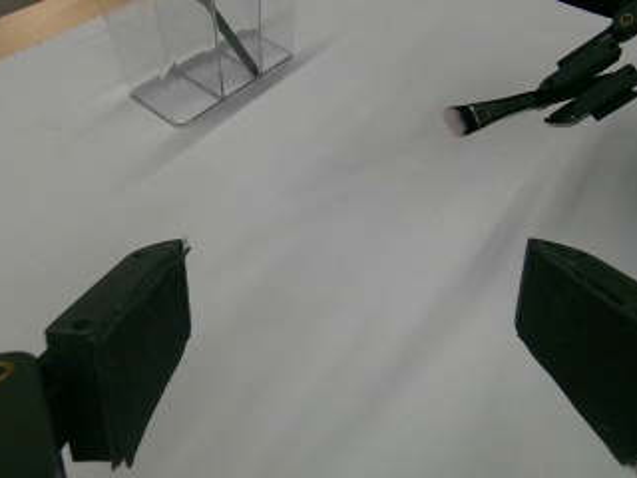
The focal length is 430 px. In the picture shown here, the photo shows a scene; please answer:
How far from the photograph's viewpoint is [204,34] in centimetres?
27.2

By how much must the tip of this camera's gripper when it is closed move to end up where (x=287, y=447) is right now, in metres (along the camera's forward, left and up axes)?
(0.079, 0.021, -0.086)

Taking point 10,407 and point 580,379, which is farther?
point 580,379

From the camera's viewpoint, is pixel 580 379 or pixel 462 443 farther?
pixel 462 443

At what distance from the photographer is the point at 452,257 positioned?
258 mm

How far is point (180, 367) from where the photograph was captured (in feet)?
0.684

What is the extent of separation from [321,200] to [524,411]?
0.524ft

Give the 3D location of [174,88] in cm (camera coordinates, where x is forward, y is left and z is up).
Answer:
(27.9, 9.4, 9.8)

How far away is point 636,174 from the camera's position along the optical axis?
1.024 ft

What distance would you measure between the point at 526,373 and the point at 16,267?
0.907 feet

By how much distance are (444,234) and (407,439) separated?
123 millimetres

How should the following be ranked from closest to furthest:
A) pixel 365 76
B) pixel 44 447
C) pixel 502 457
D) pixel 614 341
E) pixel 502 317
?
pixel 44 447 < pixel 614 341 < pixel 502 457 < pixel 502 317 < pixel 365 76

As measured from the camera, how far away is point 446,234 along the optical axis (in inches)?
10.55

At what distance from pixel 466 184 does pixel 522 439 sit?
15.9cm

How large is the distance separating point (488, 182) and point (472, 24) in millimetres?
205

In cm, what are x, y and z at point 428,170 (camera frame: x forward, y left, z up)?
(29.8, -7.6, 4.7)

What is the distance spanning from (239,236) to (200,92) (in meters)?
0.114

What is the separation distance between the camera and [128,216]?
0.257 metres

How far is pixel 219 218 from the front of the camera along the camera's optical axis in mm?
261

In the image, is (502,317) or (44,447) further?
(502,317)

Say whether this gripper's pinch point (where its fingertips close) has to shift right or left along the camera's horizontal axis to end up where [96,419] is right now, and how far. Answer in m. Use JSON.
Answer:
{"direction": "left", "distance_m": 0.041}

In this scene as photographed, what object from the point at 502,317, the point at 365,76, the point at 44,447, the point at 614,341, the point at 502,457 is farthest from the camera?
the point at 365,76

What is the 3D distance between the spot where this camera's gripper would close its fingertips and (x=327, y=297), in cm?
12.5

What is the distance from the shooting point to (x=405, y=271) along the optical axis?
0.250 m

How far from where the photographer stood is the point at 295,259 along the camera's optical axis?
24.9 centimetres

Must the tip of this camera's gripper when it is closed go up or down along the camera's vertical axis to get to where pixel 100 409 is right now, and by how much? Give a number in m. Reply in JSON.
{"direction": "down", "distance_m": 0.018}

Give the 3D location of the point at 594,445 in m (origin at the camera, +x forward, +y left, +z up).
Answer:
(0.205, -0.130, -0.097)
